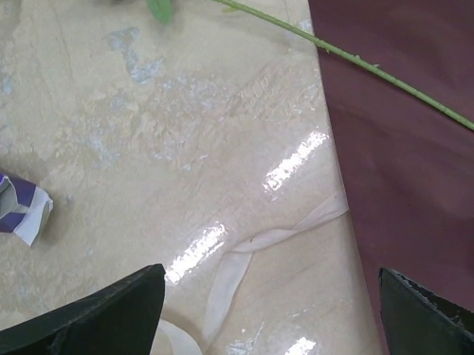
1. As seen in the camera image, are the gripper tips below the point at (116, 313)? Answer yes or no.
No.
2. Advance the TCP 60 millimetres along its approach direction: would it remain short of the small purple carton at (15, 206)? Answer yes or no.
Yes.
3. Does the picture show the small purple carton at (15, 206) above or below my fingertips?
Above.
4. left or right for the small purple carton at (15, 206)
Left.
